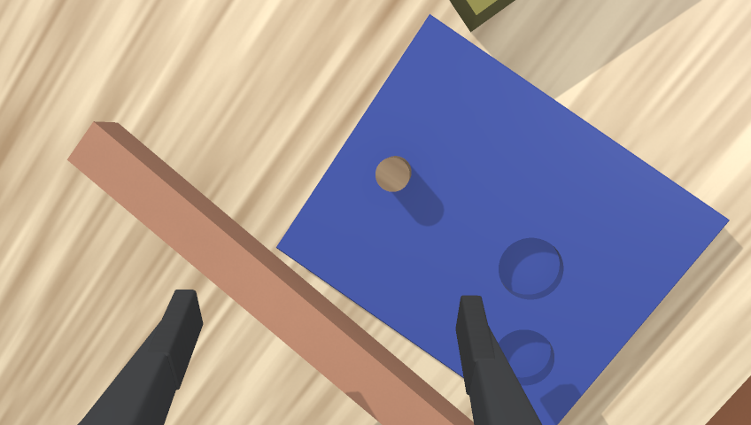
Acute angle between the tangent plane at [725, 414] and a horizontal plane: 90°
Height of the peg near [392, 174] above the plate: 1.2 cm
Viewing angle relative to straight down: 10°
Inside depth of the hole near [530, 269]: 0.6 cm
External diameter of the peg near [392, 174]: 1.1 cm
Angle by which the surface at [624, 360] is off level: 0°
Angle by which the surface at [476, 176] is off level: 0°
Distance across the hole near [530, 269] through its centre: 2.1 cm
